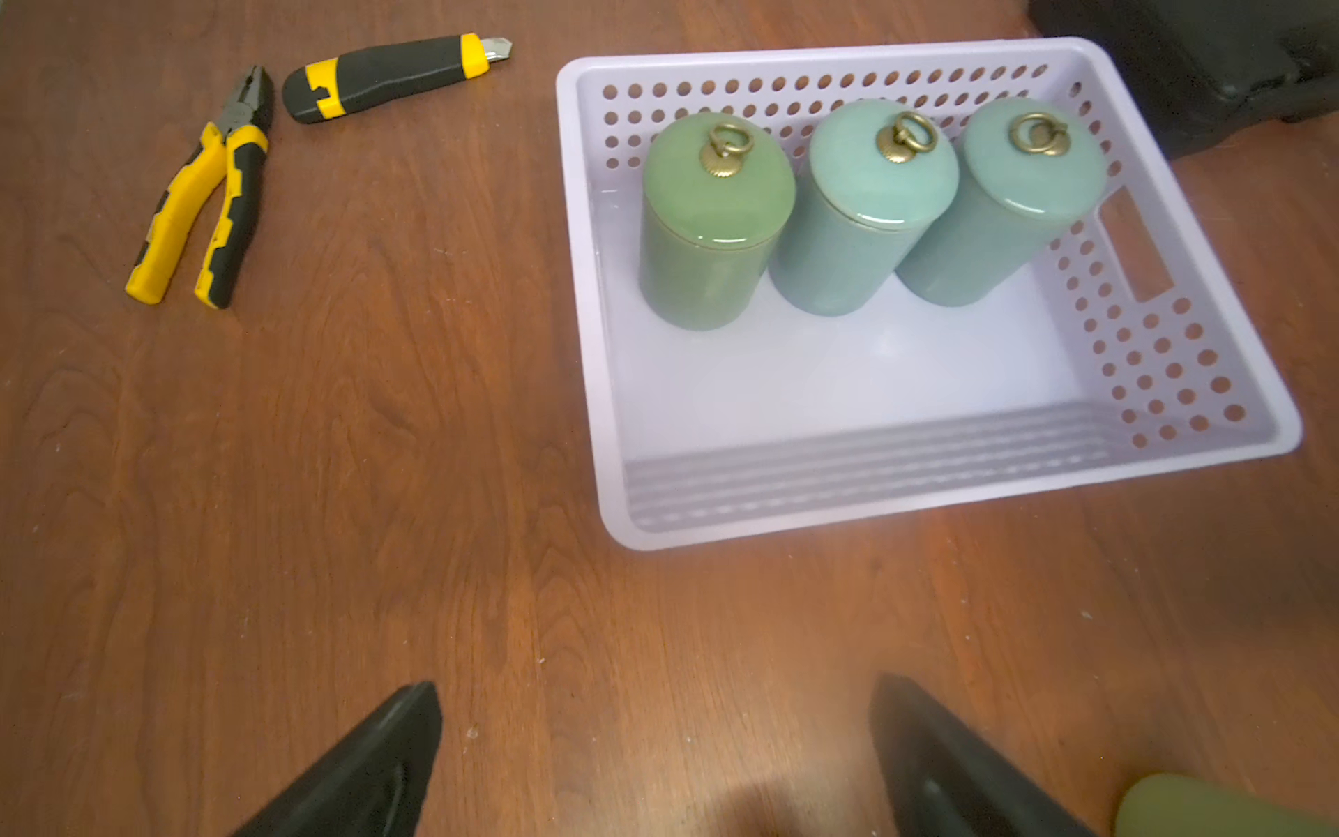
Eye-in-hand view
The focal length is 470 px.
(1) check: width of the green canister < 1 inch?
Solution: No
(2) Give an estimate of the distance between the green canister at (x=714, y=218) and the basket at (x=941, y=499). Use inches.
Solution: About 6.3 inches
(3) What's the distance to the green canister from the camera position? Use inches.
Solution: About 9.1 inches
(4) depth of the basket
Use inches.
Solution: About 8.1 inches
